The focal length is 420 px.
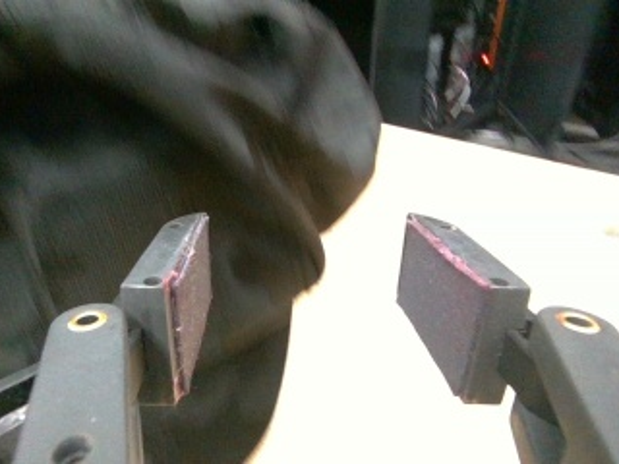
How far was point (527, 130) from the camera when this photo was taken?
1.653 metres

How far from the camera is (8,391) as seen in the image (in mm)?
64

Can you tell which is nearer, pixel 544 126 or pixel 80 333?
pixel 80 333

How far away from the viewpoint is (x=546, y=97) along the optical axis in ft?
5.022

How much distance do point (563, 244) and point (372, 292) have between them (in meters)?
0.166

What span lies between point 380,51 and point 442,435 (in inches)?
62.16

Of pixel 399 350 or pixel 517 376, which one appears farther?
pixel 399 350

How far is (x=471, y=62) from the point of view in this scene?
5.995 feet

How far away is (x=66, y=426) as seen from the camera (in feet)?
0.154

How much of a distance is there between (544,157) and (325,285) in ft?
4.748

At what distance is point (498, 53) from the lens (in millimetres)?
1885

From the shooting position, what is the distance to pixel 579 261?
1.122 ft

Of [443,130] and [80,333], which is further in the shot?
[443,130]

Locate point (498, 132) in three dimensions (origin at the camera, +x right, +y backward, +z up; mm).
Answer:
(812, -1897, 433)

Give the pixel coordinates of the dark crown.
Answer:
(84,136)

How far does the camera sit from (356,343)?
28.9cm

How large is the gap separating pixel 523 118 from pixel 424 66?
0.451m

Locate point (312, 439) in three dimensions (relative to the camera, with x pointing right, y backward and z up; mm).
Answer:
(1, -236, -117)
